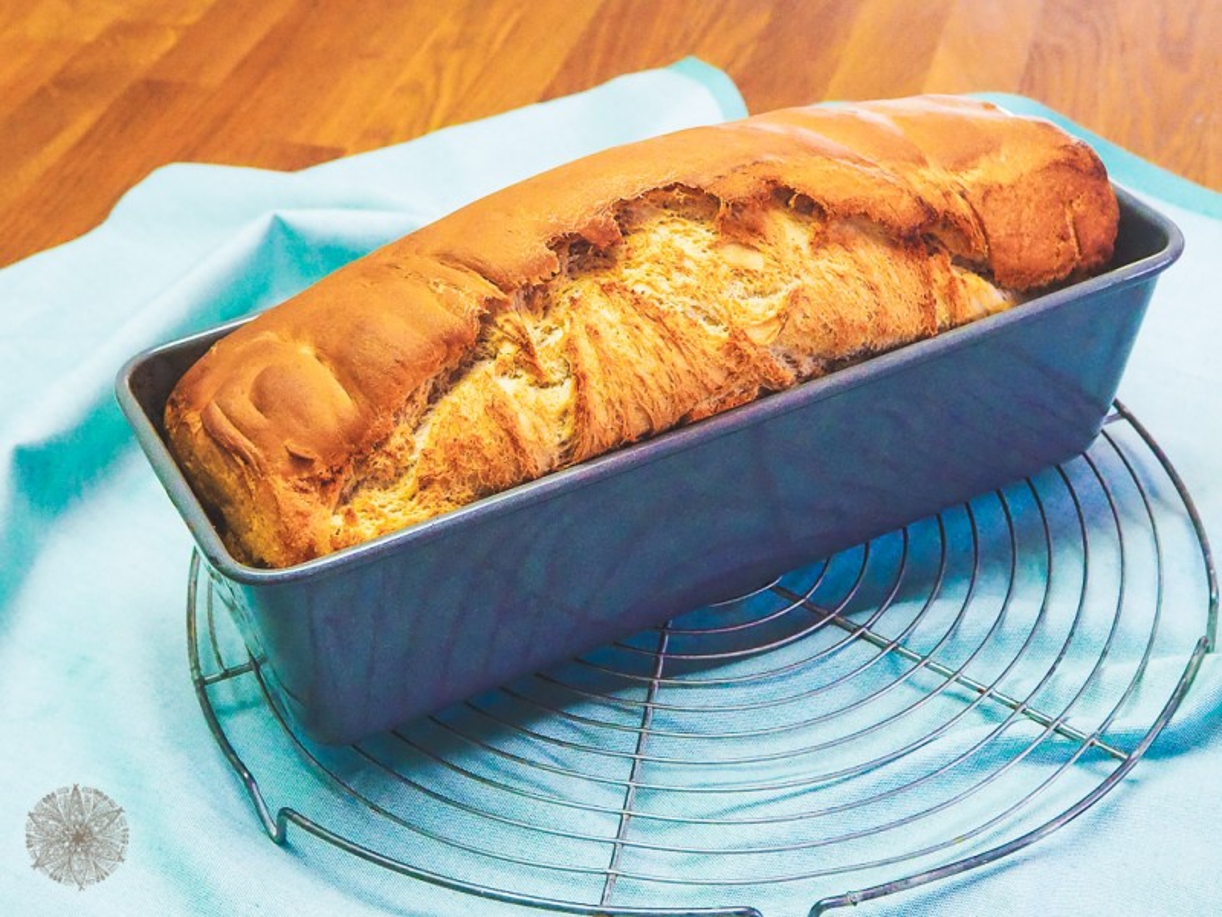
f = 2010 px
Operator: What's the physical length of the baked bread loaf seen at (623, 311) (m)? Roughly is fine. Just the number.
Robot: 0.27
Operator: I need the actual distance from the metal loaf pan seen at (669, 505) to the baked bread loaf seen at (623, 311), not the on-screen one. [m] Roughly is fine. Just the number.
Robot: 0.06
